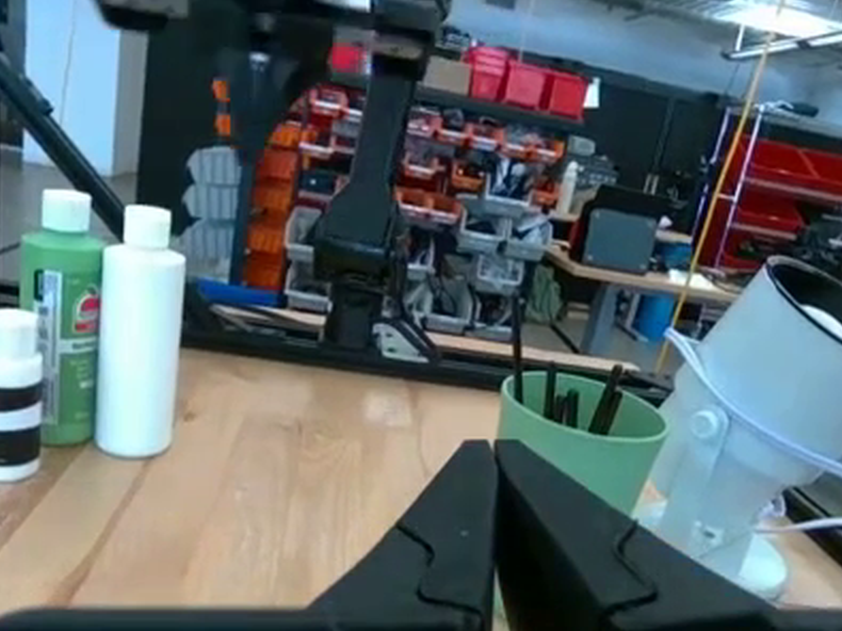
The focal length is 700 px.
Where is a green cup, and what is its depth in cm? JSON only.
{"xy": [604, 461], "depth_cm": 32.3}
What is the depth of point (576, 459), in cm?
32.4
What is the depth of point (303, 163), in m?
2.342
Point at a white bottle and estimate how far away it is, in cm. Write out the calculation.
Position in the image: (141, 269)
Opposite edges: (134, 457), (147, 208)
Size in the image = √((147 − 134)² + (457 − 208)²) = 249 px
Actual size ≈ 16.2 cm
Depth = focal length × actual size / size in the image = 700 × 16.2 / 249 = 45.5 cm
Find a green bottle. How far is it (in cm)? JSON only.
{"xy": [60, 250], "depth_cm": 40.3}
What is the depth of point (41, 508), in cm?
39.0
